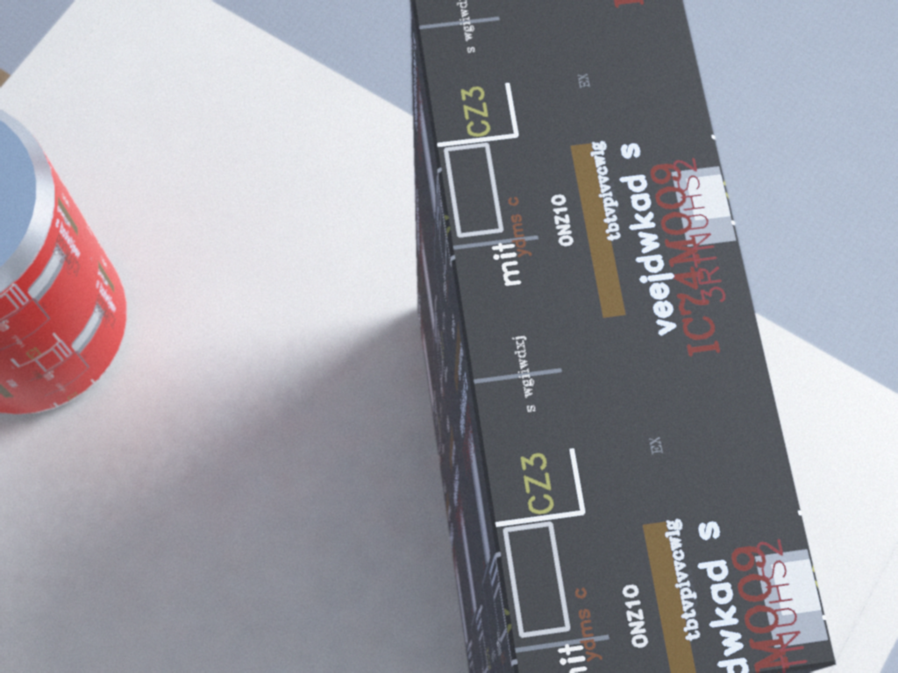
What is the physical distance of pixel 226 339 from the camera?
493 mm

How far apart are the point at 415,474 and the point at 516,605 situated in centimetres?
22.6

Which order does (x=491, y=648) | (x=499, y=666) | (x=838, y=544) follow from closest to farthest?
1. (x=499, y=666)
2. (x=491, y=648)
3. (x=838, y=544)

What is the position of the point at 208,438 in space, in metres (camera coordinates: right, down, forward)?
(-0.088, 0.038, 0.480)

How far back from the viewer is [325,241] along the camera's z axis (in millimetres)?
507

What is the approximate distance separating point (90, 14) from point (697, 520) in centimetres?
38.1

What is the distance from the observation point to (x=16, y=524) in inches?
18.46

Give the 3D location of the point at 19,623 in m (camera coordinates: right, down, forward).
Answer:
(-0.150, 0.100, 0.457)

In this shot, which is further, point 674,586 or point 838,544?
point 838,544

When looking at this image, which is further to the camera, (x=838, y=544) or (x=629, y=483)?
(x=838, y=544)

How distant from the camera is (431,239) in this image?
0.34m

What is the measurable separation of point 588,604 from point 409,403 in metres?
0.24

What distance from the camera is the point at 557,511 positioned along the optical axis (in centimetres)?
25.9

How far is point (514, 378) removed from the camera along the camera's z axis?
0.878ft

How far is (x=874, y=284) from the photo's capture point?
1.77m

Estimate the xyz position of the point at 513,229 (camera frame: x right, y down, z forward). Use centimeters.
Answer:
(1.4, -2.3, 27.8)

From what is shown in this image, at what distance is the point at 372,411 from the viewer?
48.4 cm

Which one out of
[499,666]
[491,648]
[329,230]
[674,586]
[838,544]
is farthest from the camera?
[329,230]

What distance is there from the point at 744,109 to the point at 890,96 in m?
0.21

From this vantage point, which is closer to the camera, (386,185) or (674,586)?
(674,586)

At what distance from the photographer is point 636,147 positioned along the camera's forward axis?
28.5 centimetres

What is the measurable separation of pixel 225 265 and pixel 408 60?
55.74 inches
